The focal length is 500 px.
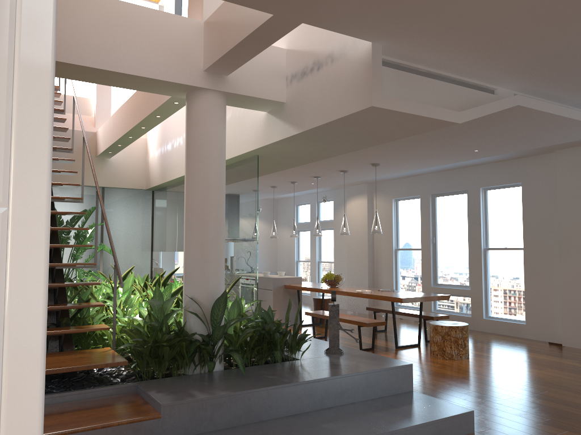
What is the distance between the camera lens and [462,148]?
605 cm

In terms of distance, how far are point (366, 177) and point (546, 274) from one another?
3067 mm

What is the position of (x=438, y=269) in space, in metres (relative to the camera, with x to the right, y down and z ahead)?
(2.66, 0.93, 9.03)

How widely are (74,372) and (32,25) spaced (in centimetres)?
381

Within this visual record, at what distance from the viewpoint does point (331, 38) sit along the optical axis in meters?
3.81

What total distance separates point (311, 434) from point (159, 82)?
8.96 feet

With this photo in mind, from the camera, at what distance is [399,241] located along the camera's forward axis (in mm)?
9962

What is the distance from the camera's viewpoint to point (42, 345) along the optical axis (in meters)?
0.41

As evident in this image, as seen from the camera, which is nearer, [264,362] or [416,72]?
[416,72]

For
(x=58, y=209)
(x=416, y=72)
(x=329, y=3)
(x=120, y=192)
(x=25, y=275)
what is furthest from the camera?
(x=120, y=192)

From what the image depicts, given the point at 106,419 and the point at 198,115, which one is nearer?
the point at 106,419

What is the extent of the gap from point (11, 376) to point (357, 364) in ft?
12.9

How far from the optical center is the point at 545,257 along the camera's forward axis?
7257 millimetres

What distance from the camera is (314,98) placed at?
3.98 metres

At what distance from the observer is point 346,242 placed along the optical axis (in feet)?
36.8

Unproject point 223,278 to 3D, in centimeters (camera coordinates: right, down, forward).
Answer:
(-53, 49, 403)

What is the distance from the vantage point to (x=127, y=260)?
7.85 meters

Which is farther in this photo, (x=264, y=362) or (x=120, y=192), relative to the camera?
(x=120, y=192)

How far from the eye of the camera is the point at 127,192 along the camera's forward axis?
7.91 m

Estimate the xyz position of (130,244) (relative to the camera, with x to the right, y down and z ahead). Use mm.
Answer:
(-2510, 431, 7880)

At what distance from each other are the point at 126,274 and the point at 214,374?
3126 mm

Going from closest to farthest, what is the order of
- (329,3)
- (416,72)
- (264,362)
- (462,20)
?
1. (329,3)
2. (462,20)
3. (416,72)
4. (264,362)

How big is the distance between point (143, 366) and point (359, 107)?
2.39 metres
